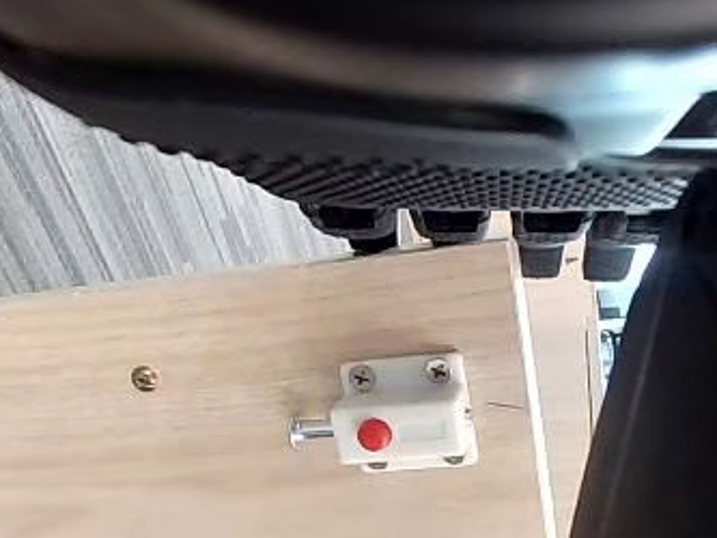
Prompt: What's the distance from my viewpoint to point (x=474, y=7)?
Response: The depth of point (x=474, y=7) is 4.6 cm.

Prompt: Is point (x=192, y=491) located more distant from the camera compared to the red button? Write 1 for yes and 0 for no.
Response: 1

